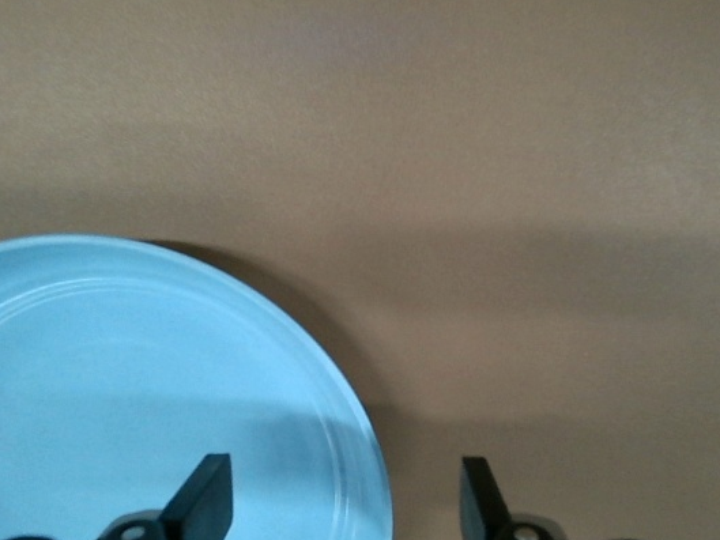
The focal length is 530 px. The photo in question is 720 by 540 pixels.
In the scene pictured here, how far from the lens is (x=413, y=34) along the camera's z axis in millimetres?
176

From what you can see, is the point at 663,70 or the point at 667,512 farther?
the point at 667,512

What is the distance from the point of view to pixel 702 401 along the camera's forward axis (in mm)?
189

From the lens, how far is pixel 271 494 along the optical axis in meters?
0.194

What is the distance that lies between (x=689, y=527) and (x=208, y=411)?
19.1cm

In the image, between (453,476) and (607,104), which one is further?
(453,476)

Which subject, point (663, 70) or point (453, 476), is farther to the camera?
point (453, 476)

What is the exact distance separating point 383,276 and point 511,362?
2.23 inches

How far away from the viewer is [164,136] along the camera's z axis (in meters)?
0.184

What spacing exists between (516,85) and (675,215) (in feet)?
0.239

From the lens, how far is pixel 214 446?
193 millimetres

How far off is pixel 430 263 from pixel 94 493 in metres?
0.152

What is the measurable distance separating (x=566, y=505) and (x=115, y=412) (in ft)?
0.571

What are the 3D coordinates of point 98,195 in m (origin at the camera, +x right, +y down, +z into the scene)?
(-0.091, -0.026, 0.187)

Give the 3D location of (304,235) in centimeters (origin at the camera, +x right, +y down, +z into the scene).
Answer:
(-1.9, -1.2, 18.7)

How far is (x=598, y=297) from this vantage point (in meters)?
0.185

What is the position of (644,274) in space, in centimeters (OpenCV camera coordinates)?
(10.2, 0.1, 18.4)

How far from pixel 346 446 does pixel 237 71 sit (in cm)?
13.4

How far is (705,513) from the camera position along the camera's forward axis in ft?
0.641

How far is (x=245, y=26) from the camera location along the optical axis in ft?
0.583

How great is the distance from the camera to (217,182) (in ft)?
0.608
